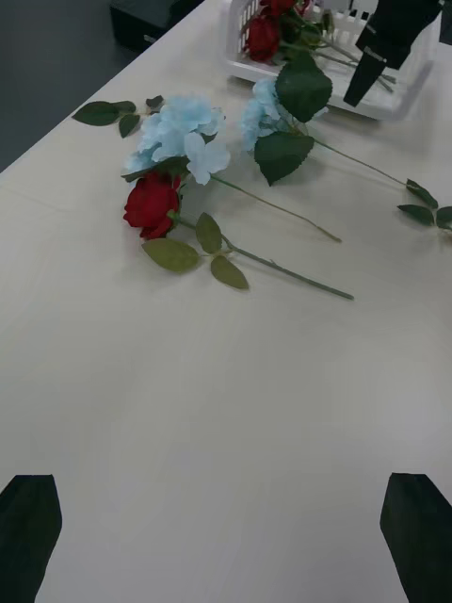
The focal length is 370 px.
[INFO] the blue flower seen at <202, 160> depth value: 17.7 in
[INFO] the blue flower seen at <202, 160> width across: 2.2 in
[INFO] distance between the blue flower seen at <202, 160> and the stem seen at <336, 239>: 8.5 in
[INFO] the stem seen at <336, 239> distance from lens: 20.5 in
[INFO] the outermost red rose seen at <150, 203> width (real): 2.0 in
